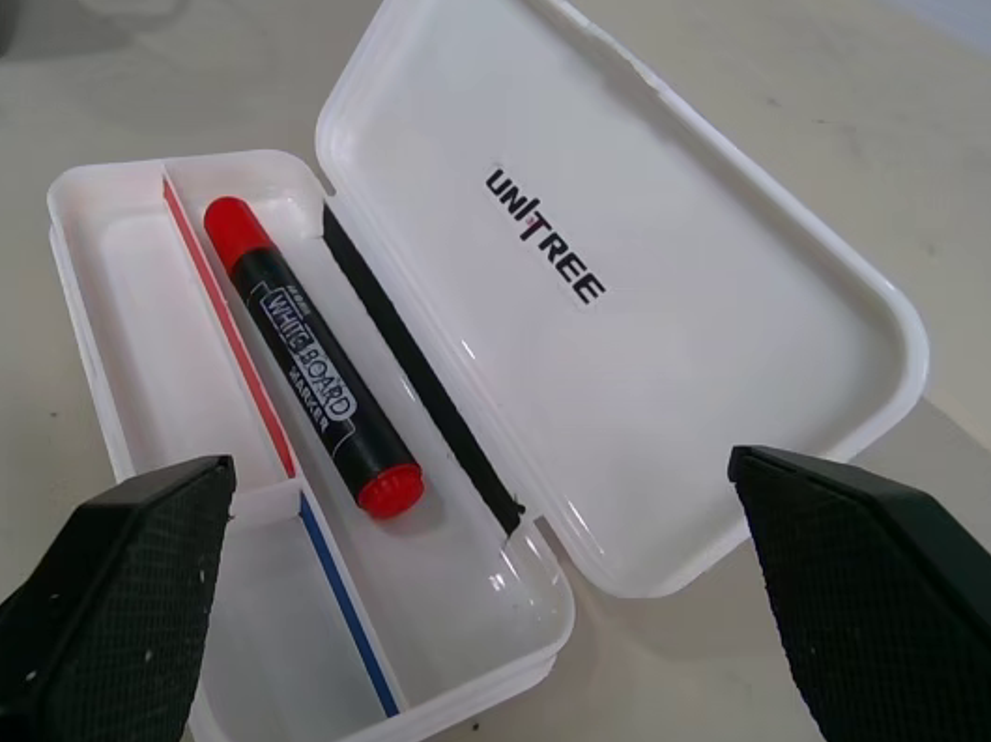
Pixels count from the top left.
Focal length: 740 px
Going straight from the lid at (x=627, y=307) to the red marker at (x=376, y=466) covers 7 cm.
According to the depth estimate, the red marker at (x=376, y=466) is 18 cm from the camera.
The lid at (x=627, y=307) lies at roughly 18 cm from the camera.
